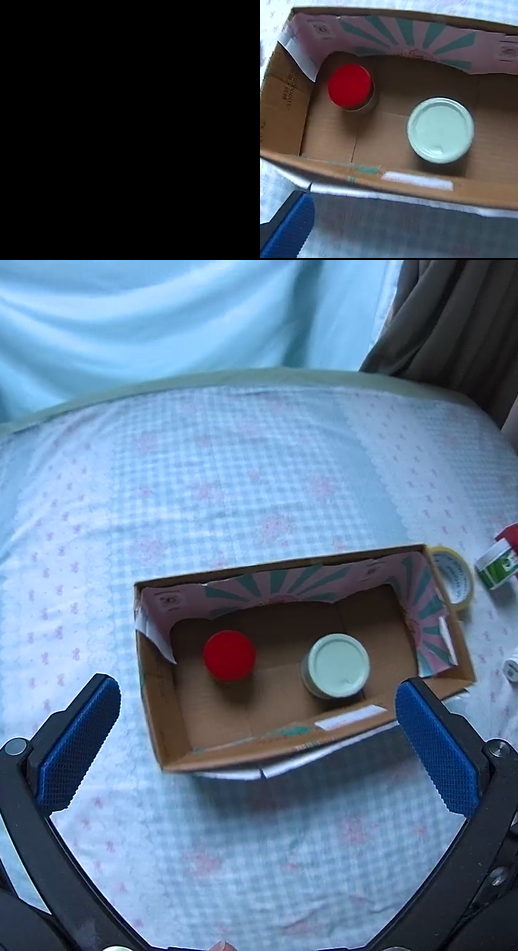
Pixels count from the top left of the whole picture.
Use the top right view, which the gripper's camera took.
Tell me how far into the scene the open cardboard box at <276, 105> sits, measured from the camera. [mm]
The camera is 282 mm from the open cardboard box at <276, 105>.

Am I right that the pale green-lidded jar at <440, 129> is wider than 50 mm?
Yes.

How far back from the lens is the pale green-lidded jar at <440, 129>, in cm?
I'd say 29.3 cm.

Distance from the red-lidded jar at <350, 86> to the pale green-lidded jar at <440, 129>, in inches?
4.5 in

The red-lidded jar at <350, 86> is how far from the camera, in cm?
I'd estimate 30.8 cm.

